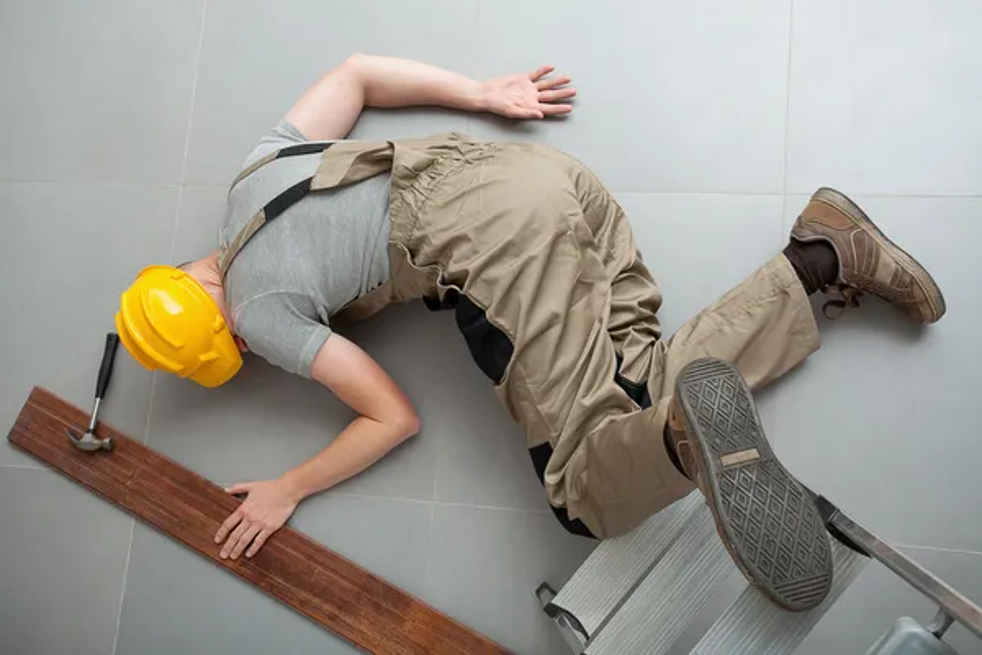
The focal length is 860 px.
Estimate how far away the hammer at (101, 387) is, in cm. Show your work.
Edge pixels: (108, 333), (99, 450)
Actual span across the view ≈ 20.3 cm
Apparent span = √((108 - 99)² + (450 - 333)²) = 117 px
Distance = focal length × actual span / apparent span = 860 × 20.3 / 117 = 149.2 cm
